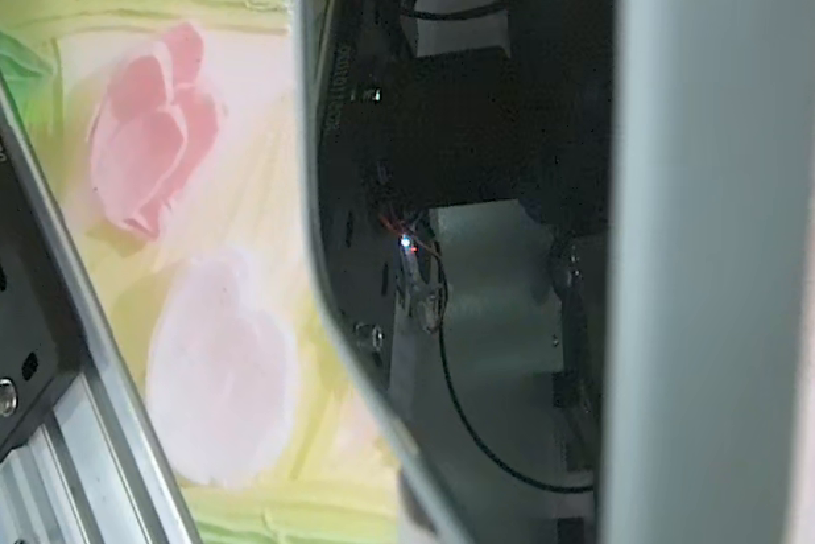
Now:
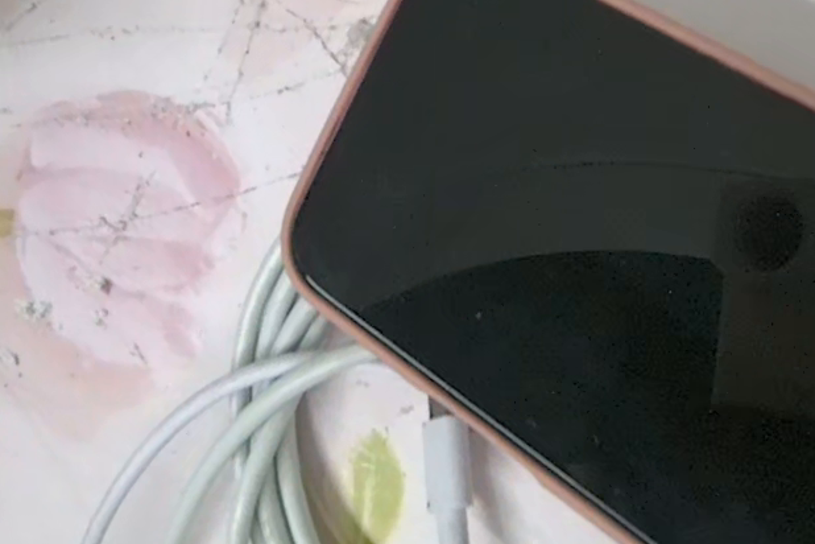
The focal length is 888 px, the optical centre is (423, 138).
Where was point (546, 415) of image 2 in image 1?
out of view
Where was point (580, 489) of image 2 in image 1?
out of view
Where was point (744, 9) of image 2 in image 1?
out of view
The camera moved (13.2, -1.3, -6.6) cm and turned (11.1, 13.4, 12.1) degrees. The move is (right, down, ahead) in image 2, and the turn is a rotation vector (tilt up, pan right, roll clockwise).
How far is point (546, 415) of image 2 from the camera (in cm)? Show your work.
In image 1: out of view, so can't triangulate
Estimated depth ≈ 15.0 cm
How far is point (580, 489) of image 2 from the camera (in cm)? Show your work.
In image 1: out of view, so can't triangulate
Estimated depth ≈ 14.8 cm
